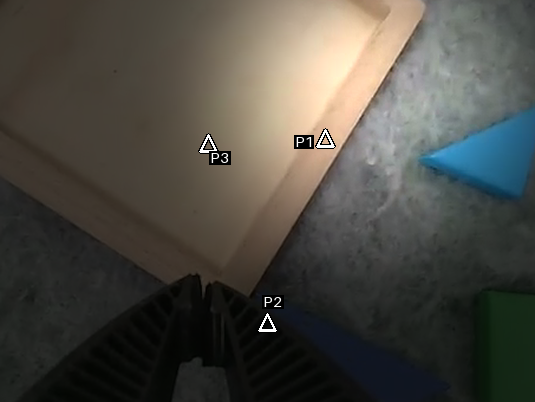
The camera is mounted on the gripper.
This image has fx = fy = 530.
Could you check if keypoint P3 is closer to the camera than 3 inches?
No.

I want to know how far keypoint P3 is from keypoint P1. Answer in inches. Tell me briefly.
About 1.4 inches.

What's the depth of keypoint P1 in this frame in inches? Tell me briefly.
About 6.6 inches from the camera.

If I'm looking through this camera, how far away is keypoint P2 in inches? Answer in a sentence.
It's 4.3 inches away.

